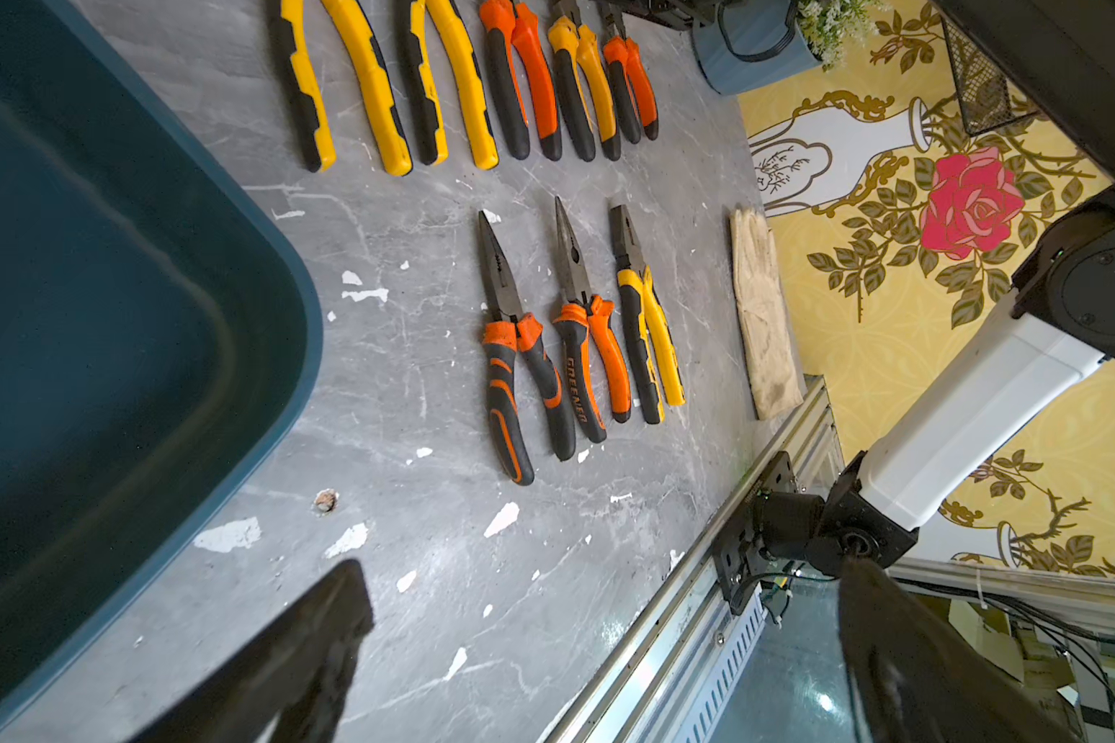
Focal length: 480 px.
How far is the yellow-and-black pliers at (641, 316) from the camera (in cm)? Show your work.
Real size: about 14.9 cm
Edges: (614, 207), (658, 381)
Apparent size = sqrt((658 - 614)^2 + (381 - 207)^2) = 179 px
Depth = focal length * real size / apparent size = 480 * 14.9 / 179 = 40.0 cm
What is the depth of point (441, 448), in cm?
27.2
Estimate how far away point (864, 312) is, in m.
0.71
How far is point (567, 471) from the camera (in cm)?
34.0
